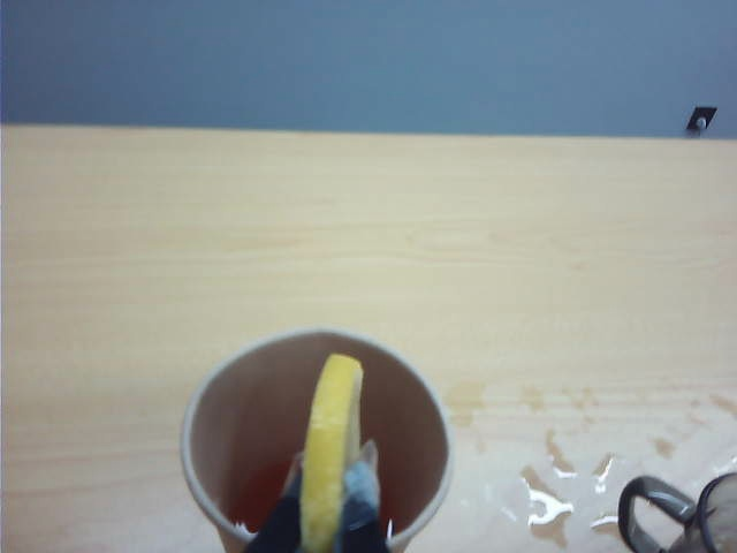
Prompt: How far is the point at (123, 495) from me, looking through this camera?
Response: 8.7 inches

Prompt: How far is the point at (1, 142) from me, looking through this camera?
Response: 17.4 inches

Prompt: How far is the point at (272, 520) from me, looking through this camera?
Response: 3.2 inches

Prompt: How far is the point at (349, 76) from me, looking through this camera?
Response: 58.6 inches

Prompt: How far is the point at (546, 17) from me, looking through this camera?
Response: 60.7 inches

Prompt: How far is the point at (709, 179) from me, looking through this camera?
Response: 21.3 inches

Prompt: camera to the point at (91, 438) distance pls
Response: 9.5 inches

